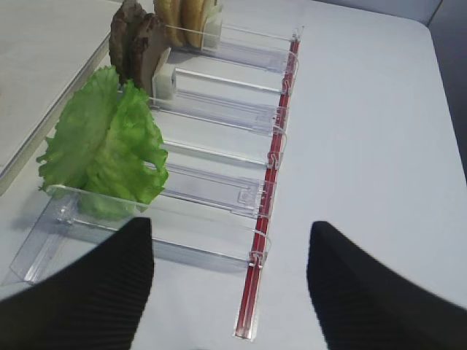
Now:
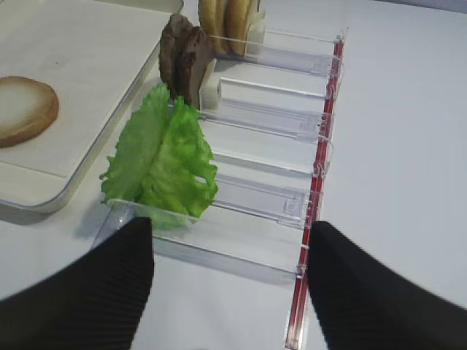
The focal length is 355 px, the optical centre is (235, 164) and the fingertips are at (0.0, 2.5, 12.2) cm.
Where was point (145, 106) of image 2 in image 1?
[90, 86]
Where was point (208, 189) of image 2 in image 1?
[158, 175]
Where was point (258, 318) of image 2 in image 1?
[208, 307]
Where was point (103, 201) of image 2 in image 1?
[42, 188]
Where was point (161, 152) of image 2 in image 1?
[108, 138]
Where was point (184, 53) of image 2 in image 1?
[136, 38]
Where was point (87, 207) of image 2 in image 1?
[26, 196]
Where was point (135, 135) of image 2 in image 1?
[78, 116]
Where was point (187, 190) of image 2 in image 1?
[136, 177]
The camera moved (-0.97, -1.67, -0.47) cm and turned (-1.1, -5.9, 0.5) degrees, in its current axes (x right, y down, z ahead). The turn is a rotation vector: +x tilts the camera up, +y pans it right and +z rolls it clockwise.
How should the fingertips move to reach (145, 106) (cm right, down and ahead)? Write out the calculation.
Match in image 1: (90, 86)
Lens distortion: small
Corrected for the turn = (90, 86) rotated by (1.1, 5.9, -0.5) degrees = (130, 83)
Shift in y = 83 - 106 = -23 px
Pixels from centre = 83 - 164 = -81 px
Depth = (focal length · move down - pixels from centre · move ahead) / shift = (355 · (-1.67) - (-81) · (-0.47)) / (-23) = (-592.85 - 38.07) / (-23) = -630.92 / (-23) = 27.4 cm
Right of the camera = (x - centre x) · depth / focal length = (145 - 235) · 27.4 / 355 = -6.9 cm
Down from the camera = (y - centre y) · depth / focal length = (106 - 164) · 27.4 / 355 = -4.5 cm
Offset = (right, down, depth) - fingertips = (-6.9, -4.5, 27.4) - (0.0, 2.5, 12.2) = (-6.9, -7.0, 15.2) cm
Between the fingers? no
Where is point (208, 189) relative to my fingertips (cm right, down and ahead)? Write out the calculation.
Match in image 1: (158, 175)
Lens distortion: small
Corrected for the turn = (158, 175) rotated by (1.1, 5.9, -0.5) degrees = (196, 169)
Shift in y = 169 - 189 = -20 px
Pixels from centre = 169 - 164 = 5 px
Depth = (focal length · move down - pixels from centre · move ahead) / shift = (355 · (-1.67) - 5 · (-0.47)) / (-20) = (-592.85 - (-2.35)) / (-20) = -590.5 / (-20) = 29.5 cm
Right of the camera = (x - centre x) · depth / focal length = (208 - 235) · 29.5 / 355 = -2.2 cm
Down from the camera = (y - centre y) · depth / focal length = (189 - 164) · 29.5 / 355 = 2.1 cm
Offset = (right, down, depth) - fingertips = (-2.2, 2.1, 29.5) - (0.0, 2.5, 12.2) = (-2.2, -0.4, 17.3) cm
Between the fingers? no
